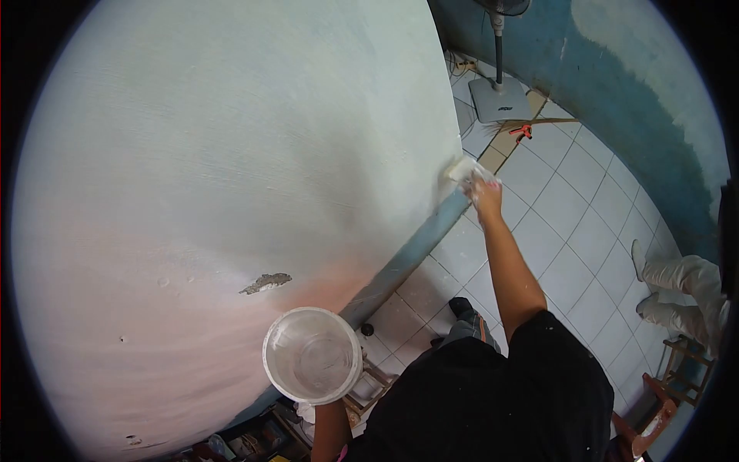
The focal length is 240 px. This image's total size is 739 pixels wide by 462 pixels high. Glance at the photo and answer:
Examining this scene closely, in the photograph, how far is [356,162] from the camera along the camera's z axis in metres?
0.341

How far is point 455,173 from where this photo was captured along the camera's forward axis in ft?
1.649

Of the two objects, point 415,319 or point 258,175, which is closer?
point 258,175

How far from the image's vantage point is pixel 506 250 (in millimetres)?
368

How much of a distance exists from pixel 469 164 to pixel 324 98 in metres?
0.374

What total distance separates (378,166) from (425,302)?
1059mm

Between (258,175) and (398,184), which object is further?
(398,184)

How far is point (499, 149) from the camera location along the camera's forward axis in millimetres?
1177

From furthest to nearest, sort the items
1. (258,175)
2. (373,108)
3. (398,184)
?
(398,184) > (373,108) > (258,175)

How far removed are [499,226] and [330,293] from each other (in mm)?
460

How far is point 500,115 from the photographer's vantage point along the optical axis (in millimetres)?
1143

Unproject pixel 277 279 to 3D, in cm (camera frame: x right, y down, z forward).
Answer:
(-17.8, 7.2, 40.3)

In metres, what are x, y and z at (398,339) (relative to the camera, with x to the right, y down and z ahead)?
(0.139, 0.590, 1.306)

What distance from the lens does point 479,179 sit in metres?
0.403

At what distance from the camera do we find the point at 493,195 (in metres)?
0.386

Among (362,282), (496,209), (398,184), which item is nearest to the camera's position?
(496,209)

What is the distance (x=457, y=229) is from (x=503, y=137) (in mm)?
633

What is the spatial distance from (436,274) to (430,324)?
284 millimetres

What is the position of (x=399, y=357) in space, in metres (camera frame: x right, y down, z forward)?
(0.145, 0.704, 1.293)

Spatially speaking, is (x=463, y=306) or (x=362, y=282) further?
(x=463, y=306)

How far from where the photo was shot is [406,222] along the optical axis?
66.5 centimetres

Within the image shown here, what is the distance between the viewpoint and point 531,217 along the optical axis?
1062mm

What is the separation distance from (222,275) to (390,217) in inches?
15.52
